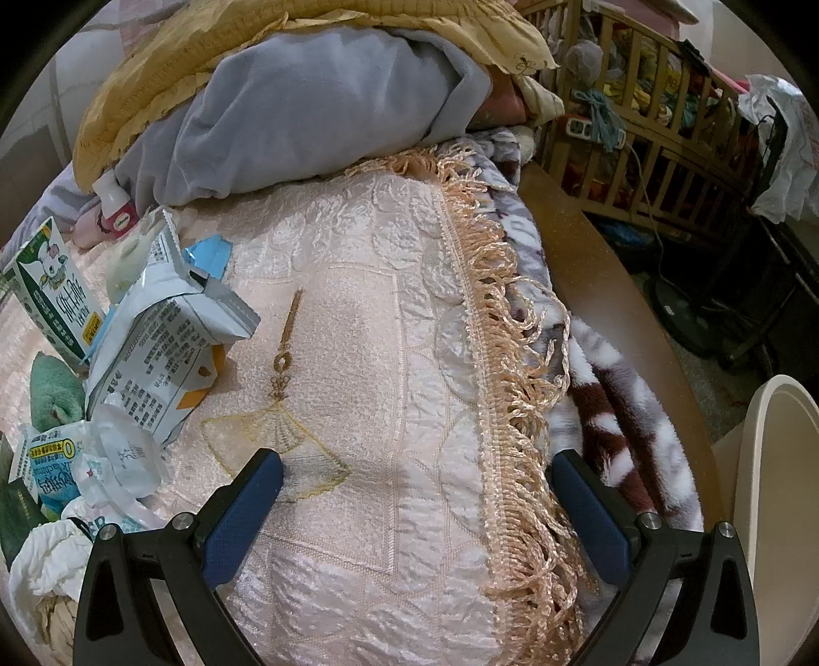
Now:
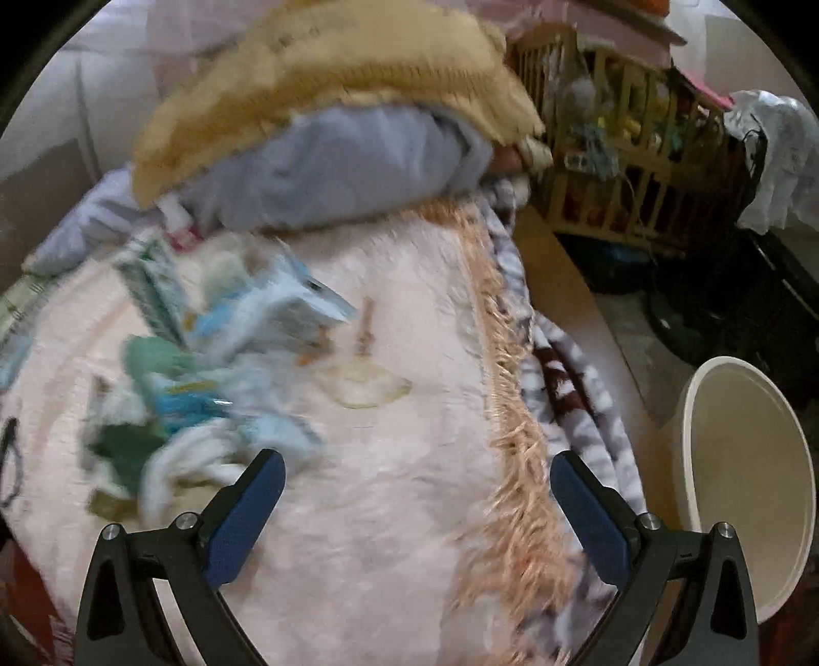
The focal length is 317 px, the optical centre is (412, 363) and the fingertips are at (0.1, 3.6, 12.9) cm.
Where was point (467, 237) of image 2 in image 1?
[454, 193]
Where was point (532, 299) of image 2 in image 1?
[556, 288]
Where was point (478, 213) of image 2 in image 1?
[470, 161]
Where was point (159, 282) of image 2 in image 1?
[47, 287]
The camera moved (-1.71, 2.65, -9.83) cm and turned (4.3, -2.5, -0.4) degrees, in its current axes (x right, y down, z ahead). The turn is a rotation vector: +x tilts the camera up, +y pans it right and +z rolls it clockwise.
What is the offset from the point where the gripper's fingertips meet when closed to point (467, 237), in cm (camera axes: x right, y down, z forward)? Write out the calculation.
Same point in image 1: (454, 193)
Lens distortion: too large to triangulate
Depth by eye ≈ 27.8 cm
Right of the camera ≈ 5.1 cm
Down from the camera ≈ -11.8 cm
Offset = (right, down, depth) − fingertips = (5.1, -11.8, 27.8) − (0.1, 3.6, 12.9) = (5.0, -15.4, 14.9) cm
Between the fingers? no
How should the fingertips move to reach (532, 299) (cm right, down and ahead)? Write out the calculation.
Same point in image 1: (556, 288)
Lens distortion: small
With the camera's turn undone = (556, 288) rotated by (-4.3, 2.5, 0.4) degrees = (571, 312)
Shift in x = 571 − 532 = 39 px
Pixels from centre = 571 − 412 = 159 px
Depth = (focal length × move right − pixels from centre × move ahead) / shift = (317 × (-1.71) − 159 × (-9.83)) / 39 = (-542.07 − (-1562.97)) / 39 = 1020.9 / 39 = 26.2 cm
Right of the camera ≈ 10.5 cm
Down from the camera ≈ -5.6 cm
Offset = (right, down, depth) − fingertips = (10.5, -5.6, 26.2) − (0.1, 3.6, 12.9) = (10.4, -9.2, 13.3) cm
Between the fingers? no
